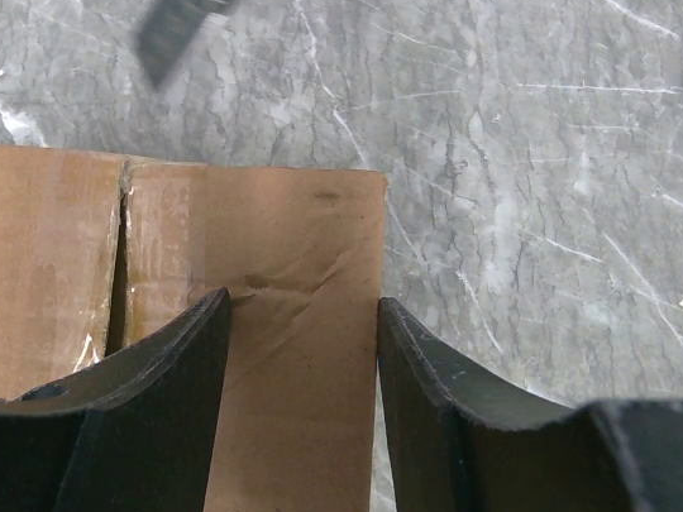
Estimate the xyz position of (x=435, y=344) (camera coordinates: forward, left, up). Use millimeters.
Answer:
(104, -20, -18)

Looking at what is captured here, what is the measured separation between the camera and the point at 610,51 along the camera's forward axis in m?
0.277

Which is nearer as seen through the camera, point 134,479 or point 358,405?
point 134,479

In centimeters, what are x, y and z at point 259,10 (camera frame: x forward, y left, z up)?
(27.0, 4.5, 13.6)

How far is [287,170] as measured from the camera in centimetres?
14.8

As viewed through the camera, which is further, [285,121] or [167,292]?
[285,121]

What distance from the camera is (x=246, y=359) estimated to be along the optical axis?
14.5 cm

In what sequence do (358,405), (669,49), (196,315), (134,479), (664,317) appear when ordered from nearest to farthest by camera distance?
(134,479)
(196,315)
(358,405)
(664,317)
(669,49)

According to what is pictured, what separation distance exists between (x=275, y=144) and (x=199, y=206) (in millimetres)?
118

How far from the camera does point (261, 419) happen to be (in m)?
0.142

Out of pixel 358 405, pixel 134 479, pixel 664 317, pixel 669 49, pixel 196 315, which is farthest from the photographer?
pixel 669 49

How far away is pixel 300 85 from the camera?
0.265 meters

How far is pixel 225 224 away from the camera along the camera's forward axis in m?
0.149

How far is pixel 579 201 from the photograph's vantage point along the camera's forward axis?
26.4 cm

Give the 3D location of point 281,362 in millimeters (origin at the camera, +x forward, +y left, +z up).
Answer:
(144, 18, -31)

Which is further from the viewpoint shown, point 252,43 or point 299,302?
point 252,43

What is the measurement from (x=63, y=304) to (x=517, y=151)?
0.226m

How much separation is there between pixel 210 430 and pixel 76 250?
0.070m

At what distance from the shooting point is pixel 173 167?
5.89 inches

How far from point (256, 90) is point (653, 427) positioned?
0.259 meters

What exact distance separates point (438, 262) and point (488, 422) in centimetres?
20.2

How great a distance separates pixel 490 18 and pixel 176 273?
0.231 m

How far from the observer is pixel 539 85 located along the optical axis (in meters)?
0.272
